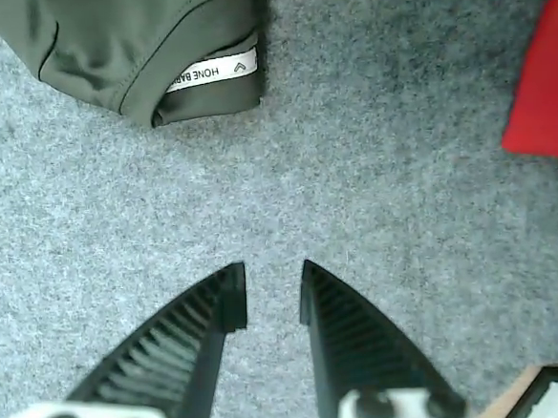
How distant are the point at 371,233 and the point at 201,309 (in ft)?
0.442

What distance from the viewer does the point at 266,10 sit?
210 mm

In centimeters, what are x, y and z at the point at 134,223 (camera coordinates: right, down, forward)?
(-8.6, 0.9, 25.6)

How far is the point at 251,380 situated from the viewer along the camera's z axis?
264mm

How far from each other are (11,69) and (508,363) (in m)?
0.317

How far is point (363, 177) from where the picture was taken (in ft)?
0.719

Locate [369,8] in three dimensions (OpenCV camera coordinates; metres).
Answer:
(0.042, -0.093, 0.200)

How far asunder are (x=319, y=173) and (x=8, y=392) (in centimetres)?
28.2

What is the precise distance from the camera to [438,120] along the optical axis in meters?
0.205

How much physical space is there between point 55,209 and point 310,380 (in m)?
0.186

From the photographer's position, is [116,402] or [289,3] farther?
[289,3]

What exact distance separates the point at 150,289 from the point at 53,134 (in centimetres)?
10.9

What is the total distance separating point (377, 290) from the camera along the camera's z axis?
0.232 meters

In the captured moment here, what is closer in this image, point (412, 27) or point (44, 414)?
point (44, 414)

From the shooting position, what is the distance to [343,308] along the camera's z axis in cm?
11.2

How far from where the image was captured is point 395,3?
0.645ft

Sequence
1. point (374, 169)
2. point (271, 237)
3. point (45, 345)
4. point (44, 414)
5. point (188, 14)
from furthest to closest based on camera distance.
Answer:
1. point (45, 345)
2. point (271, 237)
3. point (374, 169)
4. point (188, 14)
5. point (44, 414)

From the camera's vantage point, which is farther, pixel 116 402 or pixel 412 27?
pixel 412 27

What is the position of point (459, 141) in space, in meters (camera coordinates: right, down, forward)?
(0.085, -0.032, 0.205)

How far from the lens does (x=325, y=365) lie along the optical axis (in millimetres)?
91

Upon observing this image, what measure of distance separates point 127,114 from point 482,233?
0.599ft

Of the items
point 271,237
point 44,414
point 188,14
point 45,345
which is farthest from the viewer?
point 45,345

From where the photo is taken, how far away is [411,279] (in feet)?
0.741
